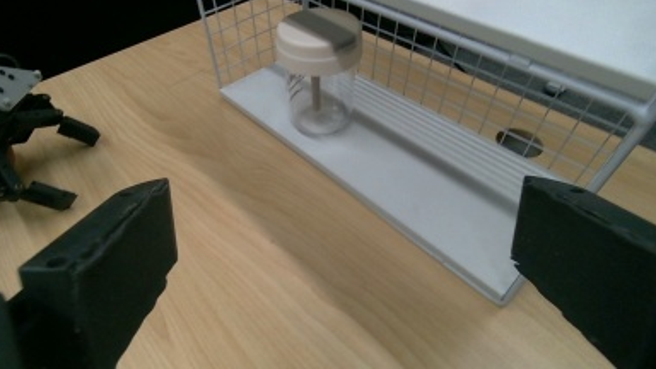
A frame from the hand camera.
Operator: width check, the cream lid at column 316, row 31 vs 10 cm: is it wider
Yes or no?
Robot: No
